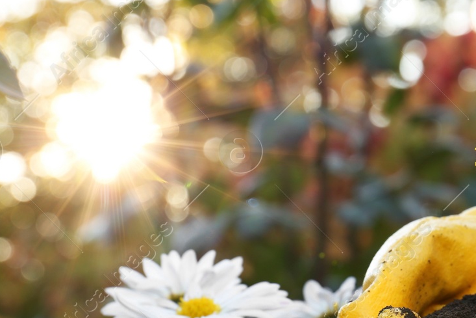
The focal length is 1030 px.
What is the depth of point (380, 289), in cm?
42.8
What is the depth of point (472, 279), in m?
0.483
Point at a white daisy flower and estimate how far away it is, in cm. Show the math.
Position in the image: (191, 305)
Opposite edges: (102, 311), (287, 299)
Size in pixels = sqrt((287 - 102)^2 + (311 - 299)^2) = 185 px
True size: about 8.1 cm
Distance from the camera = focal length * true size / size in pixels = 1030 * 8.1 / 185 = 45.1 cm
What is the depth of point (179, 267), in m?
0.467
